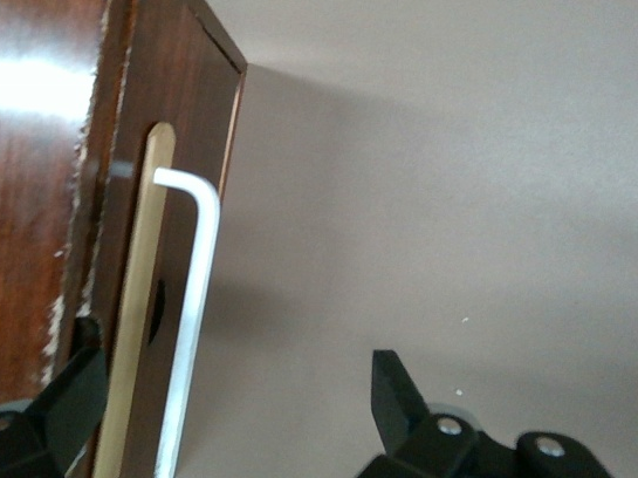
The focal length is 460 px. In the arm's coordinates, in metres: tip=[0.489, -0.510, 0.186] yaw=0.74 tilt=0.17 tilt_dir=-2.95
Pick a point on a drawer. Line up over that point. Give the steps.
Drawer: at (187, 91)
Going straight down, the gripper lands at: (291, 281)
Error right in the picture ≈ -0.041 m
Error up in the picture ≈ 0.121 m
Picture right, in the arm's axes = (cos(yaw), sin(yaw)) = (cos(0.74), sin(0.74)) = (0.738, 0.674)
Picture up, in the arm's axes = (-sin(yaw), cos(yaw)) = (-0.674, 0.738)
Move = error right × picture right + error up × picture up = -0.041 × (0.738, 0.674) + 0.121 × (-0.674, 0.738) = (-0.112, 0.062) m
Goal = tip + move = (0.489, -0.510) + (-0.112, 0.062) = (0.377, -0.448) m
Distance to move = √((-0.112)² + 0.062²) = 0.128 m
Lined up to begin with (within 0.02 m)? 0.128 ≥ 0.02, so no
